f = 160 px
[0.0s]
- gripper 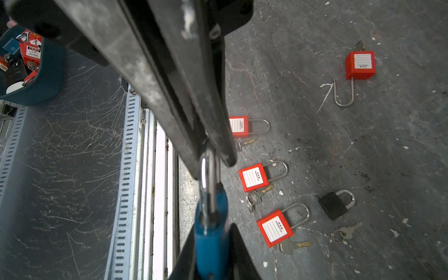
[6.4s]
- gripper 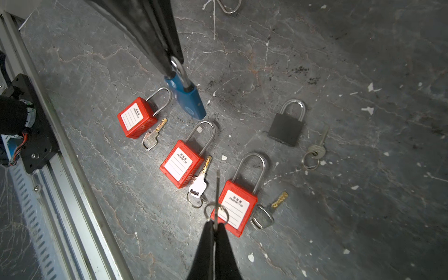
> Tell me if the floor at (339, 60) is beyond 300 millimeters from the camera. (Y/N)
N
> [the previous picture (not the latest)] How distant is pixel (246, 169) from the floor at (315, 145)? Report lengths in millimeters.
138
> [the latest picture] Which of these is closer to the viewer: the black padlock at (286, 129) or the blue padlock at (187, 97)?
blue padlock
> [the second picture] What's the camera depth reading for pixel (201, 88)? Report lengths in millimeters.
227
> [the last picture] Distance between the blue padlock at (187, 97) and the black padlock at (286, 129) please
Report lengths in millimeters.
117
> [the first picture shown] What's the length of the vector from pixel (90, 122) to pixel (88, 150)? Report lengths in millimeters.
71
